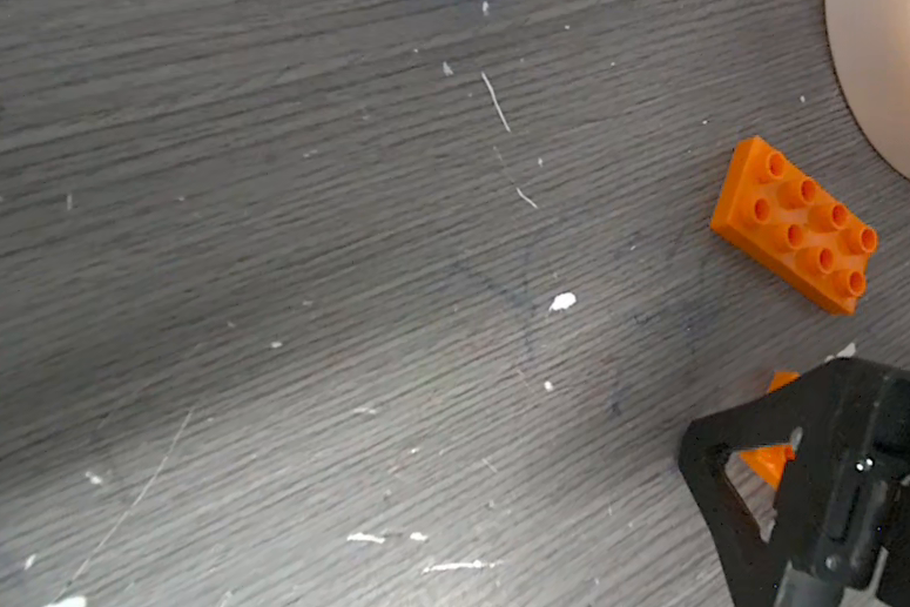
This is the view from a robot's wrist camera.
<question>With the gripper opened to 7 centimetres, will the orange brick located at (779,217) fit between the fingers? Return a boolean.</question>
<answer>true</answer>
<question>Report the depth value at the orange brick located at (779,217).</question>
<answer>The camera is 26.1 centimetres from the orange brick located at (779,217).</answer>
